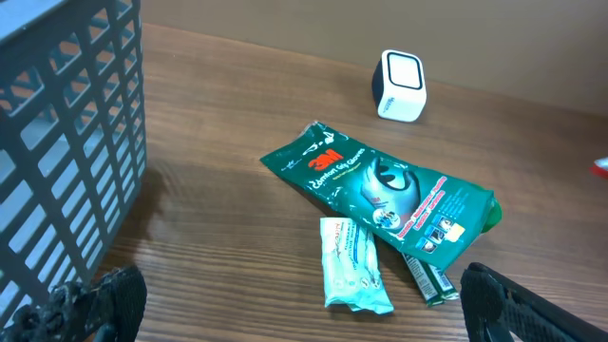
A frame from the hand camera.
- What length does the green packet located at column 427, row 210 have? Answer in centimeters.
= 29.6
